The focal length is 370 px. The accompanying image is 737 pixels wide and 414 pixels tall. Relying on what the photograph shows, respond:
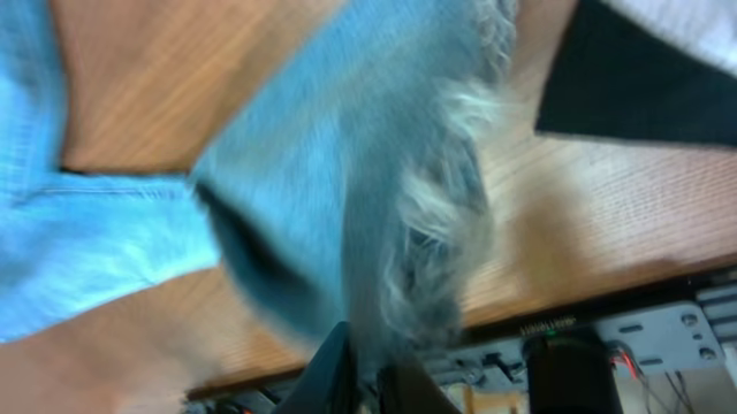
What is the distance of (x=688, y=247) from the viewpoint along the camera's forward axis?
259mm

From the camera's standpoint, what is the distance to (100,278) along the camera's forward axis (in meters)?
0.484

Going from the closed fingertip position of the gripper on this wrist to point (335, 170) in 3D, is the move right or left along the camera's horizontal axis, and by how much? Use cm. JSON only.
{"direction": "left", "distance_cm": 2.3}

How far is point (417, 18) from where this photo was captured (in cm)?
22.7

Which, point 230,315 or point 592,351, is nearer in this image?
point 592,351

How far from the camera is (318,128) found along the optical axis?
0.285 m

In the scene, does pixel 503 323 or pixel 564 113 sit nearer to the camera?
pixel 564 113

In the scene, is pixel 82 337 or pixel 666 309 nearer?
pixel 666 309

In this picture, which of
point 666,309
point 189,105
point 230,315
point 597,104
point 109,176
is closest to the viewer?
point 597,104

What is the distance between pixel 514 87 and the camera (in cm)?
23.4

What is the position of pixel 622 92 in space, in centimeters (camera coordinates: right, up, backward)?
(15.0, 6.6, -21.6)

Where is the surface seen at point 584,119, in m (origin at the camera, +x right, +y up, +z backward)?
(0.136, 0.054, -0.230)

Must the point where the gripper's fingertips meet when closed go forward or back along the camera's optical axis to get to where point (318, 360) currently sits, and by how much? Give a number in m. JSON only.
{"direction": "back", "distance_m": 0.024}

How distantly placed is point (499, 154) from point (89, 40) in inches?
13.59

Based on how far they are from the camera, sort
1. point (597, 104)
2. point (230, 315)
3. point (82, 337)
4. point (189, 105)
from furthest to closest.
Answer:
1. point (82, 337)
2. point (230, 315)
3. point (189, 105)
4. point (597, 104)

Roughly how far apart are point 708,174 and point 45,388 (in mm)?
1355

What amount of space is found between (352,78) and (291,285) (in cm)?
21.5

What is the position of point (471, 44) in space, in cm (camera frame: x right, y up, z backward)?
(6.4, 9.7, -22.3)

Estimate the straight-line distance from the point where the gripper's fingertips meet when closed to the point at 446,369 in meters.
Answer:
0.312

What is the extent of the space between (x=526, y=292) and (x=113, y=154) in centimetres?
42.2

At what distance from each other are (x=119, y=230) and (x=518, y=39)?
46.0 cm

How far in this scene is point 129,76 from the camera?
0.319 meters

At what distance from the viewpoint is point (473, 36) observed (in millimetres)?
220

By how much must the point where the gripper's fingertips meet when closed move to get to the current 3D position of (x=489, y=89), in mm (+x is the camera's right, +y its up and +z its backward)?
(79, 108, -139)

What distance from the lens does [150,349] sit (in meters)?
0.630

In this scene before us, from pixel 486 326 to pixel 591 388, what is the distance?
9.2 cm

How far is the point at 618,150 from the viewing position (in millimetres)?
237
